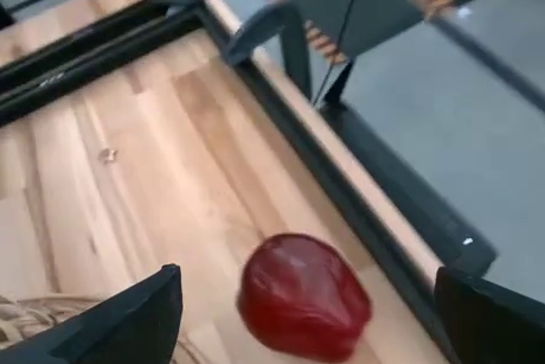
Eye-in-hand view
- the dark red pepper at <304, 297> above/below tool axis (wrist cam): Down: 0.068 m
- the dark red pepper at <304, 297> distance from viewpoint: 0.225 m
